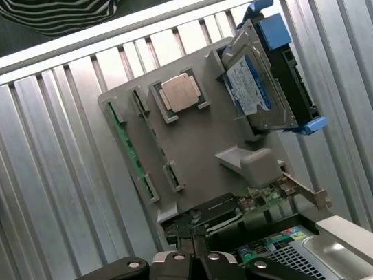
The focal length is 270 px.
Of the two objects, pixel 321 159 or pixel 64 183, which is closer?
pixel 64 183

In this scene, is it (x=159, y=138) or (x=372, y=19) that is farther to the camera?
(x=372, y=19)

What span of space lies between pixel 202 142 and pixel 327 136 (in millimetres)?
183

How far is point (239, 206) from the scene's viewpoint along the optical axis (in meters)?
0.317

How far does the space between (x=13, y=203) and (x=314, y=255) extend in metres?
0.388

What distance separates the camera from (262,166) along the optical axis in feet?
0.786

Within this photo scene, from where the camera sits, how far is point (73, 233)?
372 mm

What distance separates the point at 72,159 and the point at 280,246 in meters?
0.295

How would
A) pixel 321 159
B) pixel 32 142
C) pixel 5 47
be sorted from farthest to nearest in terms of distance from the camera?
1. pixel 5 47
2. pixel 321 159
3. pixel 32 142

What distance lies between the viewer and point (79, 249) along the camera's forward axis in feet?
1.223

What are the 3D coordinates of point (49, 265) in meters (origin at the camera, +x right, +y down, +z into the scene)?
(-0.191, 0.174, 0.371)

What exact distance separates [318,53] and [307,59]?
0.019 metres

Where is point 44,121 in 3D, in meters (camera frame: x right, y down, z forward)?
(-0.197, -0.026, 0.365)

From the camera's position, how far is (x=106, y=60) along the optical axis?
0.369 metres

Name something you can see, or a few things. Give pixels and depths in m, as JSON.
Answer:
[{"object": "ram", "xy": [125, 142], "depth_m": 0.345}]

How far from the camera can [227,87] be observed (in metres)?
0.361

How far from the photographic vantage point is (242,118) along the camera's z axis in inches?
13.63

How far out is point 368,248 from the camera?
258 millimetres
